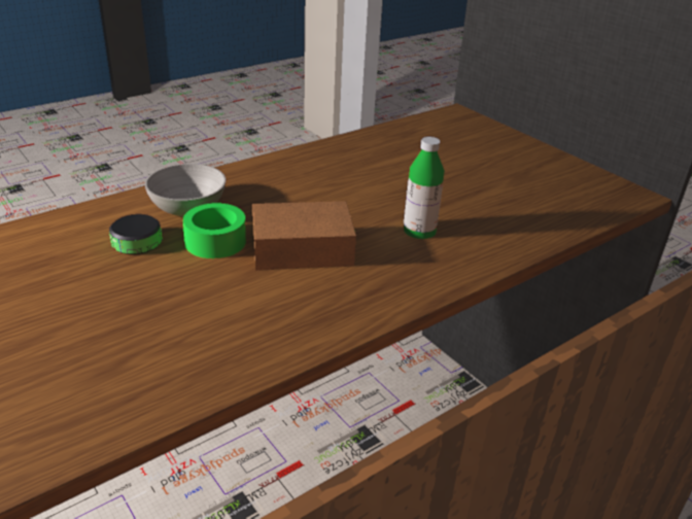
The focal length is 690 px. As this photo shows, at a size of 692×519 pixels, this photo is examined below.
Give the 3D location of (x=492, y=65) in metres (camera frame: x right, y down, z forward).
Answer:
(0.355, -0.471, 1.667)

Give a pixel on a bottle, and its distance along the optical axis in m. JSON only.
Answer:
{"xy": [424, 192], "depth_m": 1.180}

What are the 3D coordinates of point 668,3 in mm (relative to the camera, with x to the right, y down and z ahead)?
(601, -476, 1285)

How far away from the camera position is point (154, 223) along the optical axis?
1.169m

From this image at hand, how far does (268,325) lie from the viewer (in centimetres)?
101.2

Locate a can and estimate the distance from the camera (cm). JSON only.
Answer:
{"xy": [135, 234], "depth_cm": 114.0}

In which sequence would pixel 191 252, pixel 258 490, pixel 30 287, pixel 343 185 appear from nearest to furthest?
pixel 30 287
pixel 191 252
pixel 343 185
pixel 258 490

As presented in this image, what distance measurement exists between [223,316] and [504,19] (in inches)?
40.25

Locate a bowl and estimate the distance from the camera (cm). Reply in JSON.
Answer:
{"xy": [184, 187], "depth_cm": 132.0}

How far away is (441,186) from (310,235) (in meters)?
0.251

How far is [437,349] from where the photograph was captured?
219.6 centimetres

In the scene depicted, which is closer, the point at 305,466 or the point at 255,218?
the point at 255,218

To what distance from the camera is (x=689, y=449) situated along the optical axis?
4.542 feet

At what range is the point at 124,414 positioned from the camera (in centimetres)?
85.6

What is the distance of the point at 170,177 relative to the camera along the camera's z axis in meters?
1.309

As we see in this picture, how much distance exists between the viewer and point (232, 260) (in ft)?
3.777

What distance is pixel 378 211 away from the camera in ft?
4.295

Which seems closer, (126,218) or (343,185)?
(126,218)

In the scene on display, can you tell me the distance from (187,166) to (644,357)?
2.831 feet

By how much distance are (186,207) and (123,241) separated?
0.438ft
